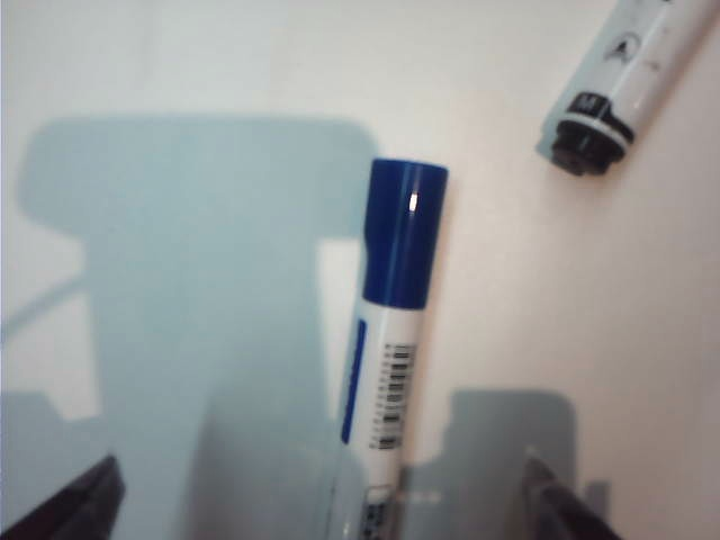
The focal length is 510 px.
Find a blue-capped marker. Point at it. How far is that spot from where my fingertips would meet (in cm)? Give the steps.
Where the fingertips would meet: at (319, 476), depth ≈ 9.5 cm
Blue-capped marker: at (406, 196), depth ≈ 10.6 cm
Forward = object depth - fingertip depth = 10.6 - 9.5 = 1.1 cm
Right of the fingertips ≈ 1.7 cm
Down from the fingertips ≈ -5.4 cm
Straight-line distance = √(forward² + right² + down²) = √(1.1² + 1.7² + (-5.4)²) = 5.8 cm
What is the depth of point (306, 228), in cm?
12.1
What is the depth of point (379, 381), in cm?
11.0
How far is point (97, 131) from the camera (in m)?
0.117
